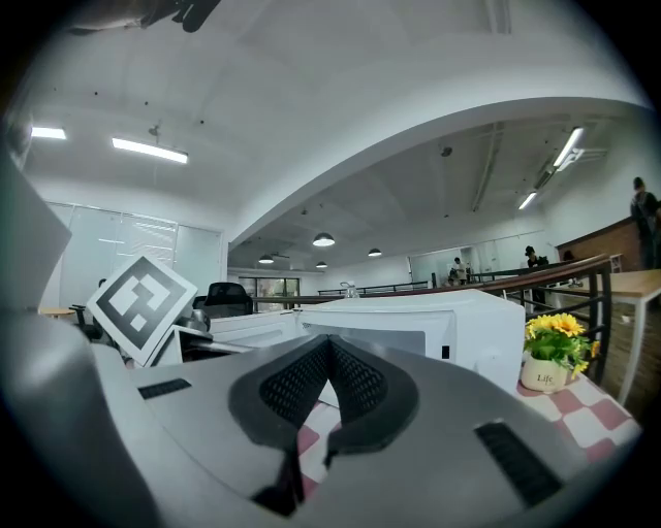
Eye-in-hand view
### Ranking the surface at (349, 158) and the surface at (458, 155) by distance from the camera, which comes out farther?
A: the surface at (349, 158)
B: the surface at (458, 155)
B

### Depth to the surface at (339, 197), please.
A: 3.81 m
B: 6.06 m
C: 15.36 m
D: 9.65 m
A

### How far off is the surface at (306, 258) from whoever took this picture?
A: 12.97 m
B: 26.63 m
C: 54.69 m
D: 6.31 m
D

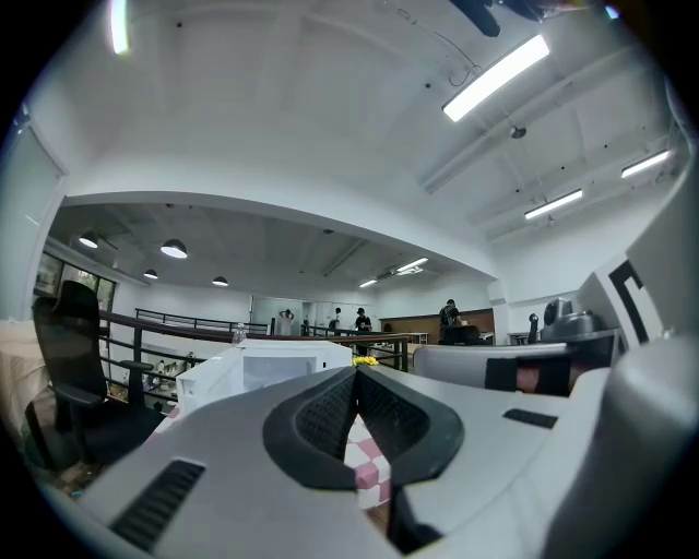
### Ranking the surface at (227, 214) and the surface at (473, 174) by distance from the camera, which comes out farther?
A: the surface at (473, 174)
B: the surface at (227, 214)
B

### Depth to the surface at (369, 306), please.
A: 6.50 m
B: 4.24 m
A

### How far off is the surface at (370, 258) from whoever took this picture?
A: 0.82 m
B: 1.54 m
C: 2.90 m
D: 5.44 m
D

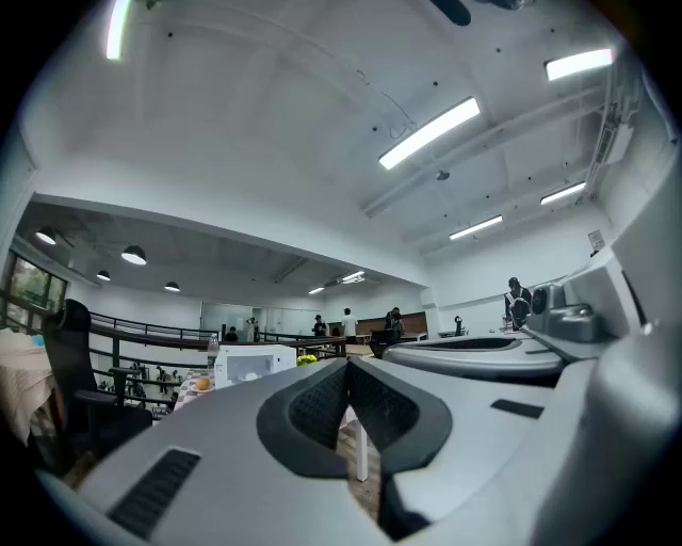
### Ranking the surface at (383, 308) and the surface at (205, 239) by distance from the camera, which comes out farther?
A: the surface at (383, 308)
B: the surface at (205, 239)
A

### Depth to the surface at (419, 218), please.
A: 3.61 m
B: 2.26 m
A

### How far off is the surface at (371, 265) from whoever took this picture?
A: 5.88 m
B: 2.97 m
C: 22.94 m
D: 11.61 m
B

